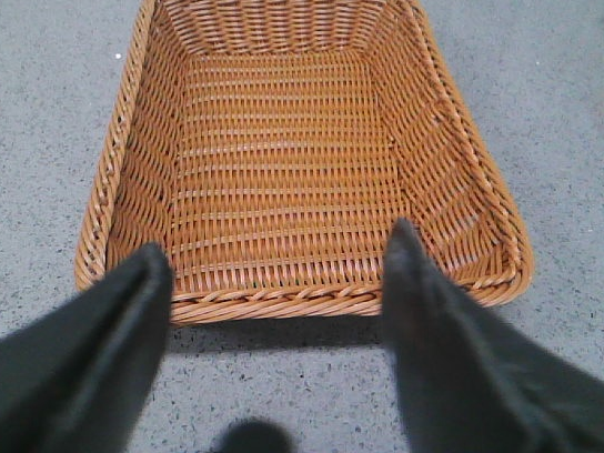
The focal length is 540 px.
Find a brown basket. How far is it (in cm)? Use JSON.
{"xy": [292, 117], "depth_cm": 45.5}
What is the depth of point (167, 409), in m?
0.29
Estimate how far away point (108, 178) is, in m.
0.33
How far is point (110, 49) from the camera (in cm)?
54.2
